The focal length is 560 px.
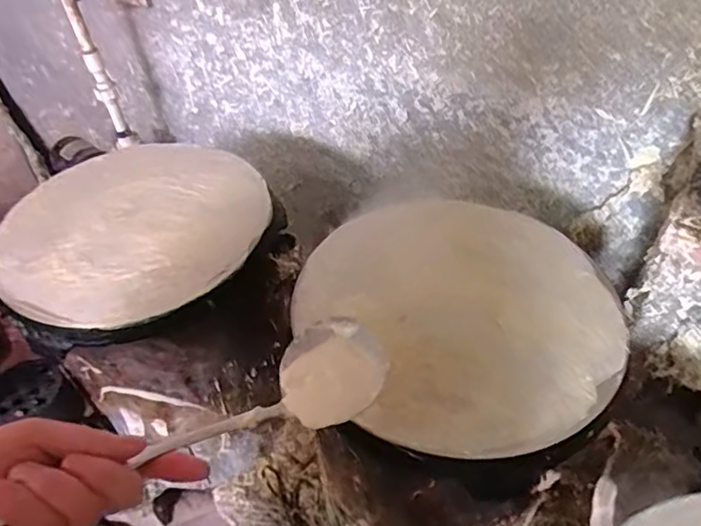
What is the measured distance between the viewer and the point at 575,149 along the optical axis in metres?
0.964

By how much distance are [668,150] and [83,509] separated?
929 millimetres

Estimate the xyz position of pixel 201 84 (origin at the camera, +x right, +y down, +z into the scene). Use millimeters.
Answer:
(-329, -393, 1218)

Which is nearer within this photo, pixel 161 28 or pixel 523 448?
pixel 523 448

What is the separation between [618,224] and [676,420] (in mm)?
352

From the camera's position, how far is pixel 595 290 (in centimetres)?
66.9

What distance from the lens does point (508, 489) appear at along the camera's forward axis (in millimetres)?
553

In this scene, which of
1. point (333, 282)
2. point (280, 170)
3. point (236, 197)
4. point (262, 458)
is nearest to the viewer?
point (333, 282)

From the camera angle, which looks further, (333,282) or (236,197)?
(236,197)

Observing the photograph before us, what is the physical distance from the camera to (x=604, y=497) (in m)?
0.491

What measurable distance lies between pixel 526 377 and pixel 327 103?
0.747 m

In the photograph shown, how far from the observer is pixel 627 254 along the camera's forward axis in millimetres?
1048

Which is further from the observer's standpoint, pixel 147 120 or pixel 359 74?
pixel 147 120

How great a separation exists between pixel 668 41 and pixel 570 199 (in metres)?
0.316

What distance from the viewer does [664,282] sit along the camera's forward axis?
75.9cm

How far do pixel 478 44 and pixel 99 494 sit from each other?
85.8 centimetres

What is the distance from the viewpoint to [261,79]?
45.30 inches

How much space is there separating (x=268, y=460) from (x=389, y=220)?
55.8cm

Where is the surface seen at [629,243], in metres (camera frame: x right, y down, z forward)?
(0.521, -0.037, 1.033)

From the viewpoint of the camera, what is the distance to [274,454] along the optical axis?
1044 millimetres

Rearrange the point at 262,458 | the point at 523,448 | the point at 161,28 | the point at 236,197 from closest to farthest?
1. the point at 523,448
2. the point at 236,197
3. the point at 262,458
4. the point at 161,28

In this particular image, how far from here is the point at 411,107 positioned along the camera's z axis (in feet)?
3.467

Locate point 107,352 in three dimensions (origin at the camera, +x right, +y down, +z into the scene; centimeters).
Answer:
(-31.9, 11.7, 73.8)
